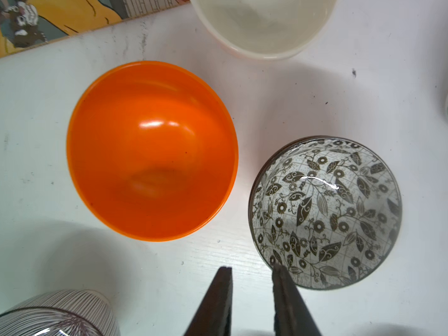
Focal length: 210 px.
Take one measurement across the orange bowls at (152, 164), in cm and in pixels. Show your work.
Physical span ≈ 11.3 cm
Endpoints: (152, 61), (152, 241)
Span in the image = 241 − 61 = 180 px
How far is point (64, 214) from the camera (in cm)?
21.6
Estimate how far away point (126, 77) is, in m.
0.14
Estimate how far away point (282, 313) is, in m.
0.07
